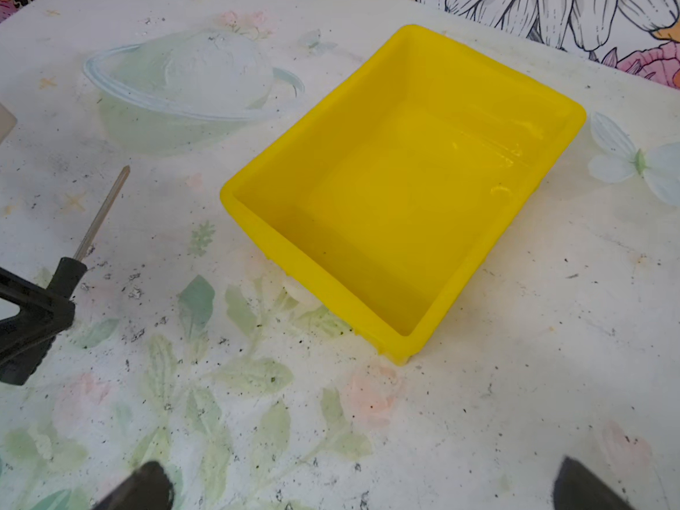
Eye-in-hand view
Can you estimate how wide the bright yellow rectangular plastic bin actually is? Roughly is fine.
Answer: 17 cm.
what is distance of the small slim screwdriver to the camera
Roughly is fine.
Answer: 22 cm.
What is the depth value of the bright yellow rectangular plastic bin? Roughly is fine.
Answer: 35 cm.
